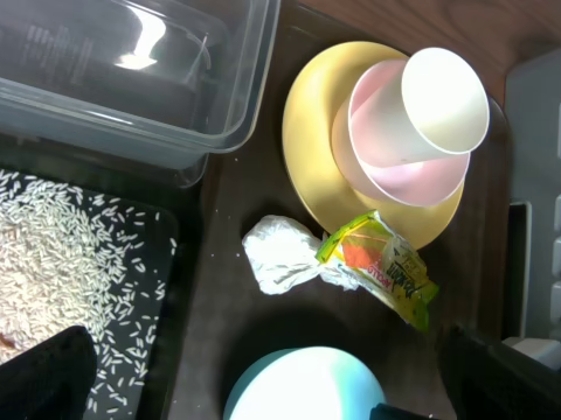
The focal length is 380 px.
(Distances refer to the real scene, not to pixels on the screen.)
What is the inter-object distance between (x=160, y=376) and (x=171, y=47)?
235mm

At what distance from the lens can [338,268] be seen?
27.9 cm

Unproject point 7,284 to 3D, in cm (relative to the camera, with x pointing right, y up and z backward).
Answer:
(-16.5, -4.5, -22.0)

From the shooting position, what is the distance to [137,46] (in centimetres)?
27.0

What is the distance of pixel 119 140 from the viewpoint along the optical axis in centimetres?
20.5

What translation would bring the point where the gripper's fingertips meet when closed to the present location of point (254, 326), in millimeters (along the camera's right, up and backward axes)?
(-14, -52, -185)

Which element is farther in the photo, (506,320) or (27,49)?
(506,320)

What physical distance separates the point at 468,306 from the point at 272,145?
0.238m

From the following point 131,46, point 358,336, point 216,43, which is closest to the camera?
point 131,46

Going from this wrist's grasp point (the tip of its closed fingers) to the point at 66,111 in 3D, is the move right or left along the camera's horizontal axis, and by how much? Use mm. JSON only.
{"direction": "left", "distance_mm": 89}

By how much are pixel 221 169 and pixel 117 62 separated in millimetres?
105

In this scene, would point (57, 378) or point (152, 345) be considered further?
point (152, 345)

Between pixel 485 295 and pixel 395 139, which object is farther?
pixel 485 295

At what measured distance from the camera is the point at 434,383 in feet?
1.110

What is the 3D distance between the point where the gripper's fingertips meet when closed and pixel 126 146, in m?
0.166

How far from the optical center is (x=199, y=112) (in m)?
0.281

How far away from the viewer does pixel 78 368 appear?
8.6 cm

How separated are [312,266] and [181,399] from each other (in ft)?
0.418

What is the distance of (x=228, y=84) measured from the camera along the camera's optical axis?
27.3 centimetres

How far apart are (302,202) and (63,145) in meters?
0.172

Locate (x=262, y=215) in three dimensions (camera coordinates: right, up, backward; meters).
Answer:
(-0.014, -0.004, -0.294)

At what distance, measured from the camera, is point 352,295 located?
0.317 meters

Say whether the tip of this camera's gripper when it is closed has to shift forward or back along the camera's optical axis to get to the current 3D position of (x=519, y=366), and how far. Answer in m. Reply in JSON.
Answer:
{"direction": "back", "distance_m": 0.023}

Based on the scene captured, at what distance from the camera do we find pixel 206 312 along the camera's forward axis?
0.267m

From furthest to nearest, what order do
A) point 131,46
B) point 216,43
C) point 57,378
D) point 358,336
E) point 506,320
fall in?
point 506,320 → point 358,336 → point 216,43 → point 131,46 → point 57,378

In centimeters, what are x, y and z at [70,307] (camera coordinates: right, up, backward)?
(-13.3, -6.2, -23.2)

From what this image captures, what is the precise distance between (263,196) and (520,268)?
0.831ft
